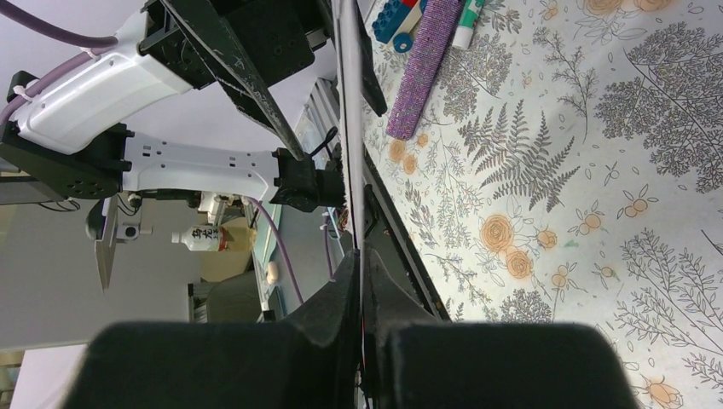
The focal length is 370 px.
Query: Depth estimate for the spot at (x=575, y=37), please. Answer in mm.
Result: Close to 334 millimetres.
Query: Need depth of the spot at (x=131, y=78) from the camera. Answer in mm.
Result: Its depth is about 322 millimetres.
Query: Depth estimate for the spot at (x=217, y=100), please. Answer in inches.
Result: The depth is 30.5 inches.
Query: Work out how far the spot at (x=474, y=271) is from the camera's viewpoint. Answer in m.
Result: Maybe 0.413 metres.
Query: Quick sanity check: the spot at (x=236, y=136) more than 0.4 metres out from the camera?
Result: Yes
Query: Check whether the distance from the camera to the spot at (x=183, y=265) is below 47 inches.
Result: No
